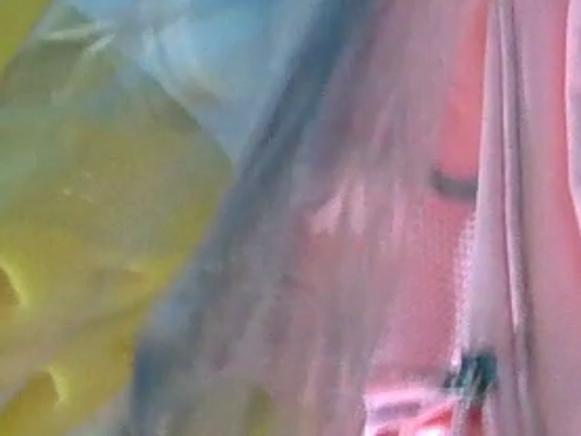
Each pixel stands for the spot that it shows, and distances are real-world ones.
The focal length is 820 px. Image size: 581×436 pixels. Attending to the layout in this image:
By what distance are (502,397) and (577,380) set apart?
18mm

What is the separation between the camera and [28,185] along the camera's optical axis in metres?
0.063

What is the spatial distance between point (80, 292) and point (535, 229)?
180 mm

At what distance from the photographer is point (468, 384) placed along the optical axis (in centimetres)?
20.9

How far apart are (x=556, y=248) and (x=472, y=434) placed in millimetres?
55

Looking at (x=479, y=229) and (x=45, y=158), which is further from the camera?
(x=479, y=229)

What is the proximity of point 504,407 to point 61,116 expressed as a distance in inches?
6.27

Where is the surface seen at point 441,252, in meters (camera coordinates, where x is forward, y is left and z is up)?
(0.254, -0.045, -0.010)

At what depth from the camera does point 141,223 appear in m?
0.071

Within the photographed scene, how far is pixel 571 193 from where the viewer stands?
22.2 cm

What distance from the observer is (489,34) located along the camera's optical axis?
0.282m

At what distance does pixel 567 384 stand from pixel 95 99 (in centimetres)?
15.7

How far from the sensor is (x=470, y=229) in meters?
0.244

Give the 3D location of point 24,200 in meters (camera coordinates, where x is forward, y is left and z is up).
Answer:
(0.062, 0.021, 0.001)

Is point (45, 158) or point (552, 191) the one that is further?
point (552, 191)

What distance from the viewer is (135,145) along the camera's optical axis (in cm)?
7.4

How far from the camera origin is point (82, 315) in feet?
0.242

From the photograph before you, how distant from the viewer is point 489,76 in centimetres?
27.0

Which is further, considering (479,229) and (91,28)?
(479,229)

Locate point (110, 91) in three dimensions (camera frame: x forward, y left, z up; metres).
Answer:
(0.076, 0.017, 0.012)

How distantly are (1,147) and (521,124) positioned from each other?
0.212m
